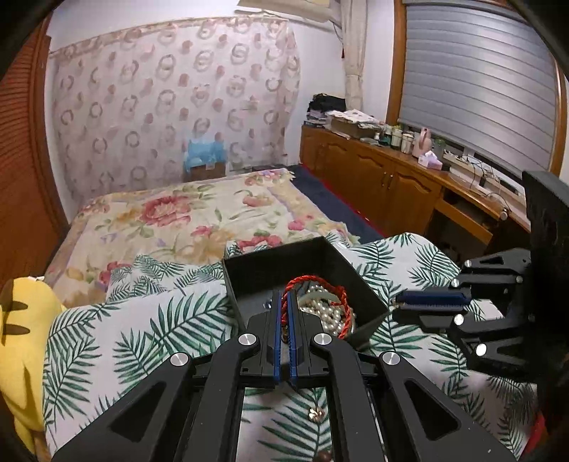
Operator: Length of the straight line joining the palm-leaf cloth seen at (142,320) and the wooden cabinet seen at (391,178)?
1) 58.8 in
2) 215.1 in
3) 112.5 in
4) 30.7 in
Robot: 1
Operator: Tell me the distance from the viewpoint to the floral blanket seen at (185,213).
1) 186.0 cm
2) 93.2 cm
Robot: 2
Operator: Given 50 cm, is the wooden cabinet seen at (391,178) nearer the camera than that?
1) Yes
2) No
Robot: 2
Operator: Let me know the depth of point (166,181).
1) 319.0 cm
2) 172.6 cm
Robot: 2
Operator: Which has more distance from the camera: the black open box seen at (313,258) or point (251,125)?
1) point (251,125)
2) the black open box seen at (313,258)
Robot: 1
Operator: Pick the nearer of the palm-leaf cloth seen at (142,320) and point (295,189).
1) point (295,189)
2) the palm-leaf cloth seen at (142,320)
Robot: 2
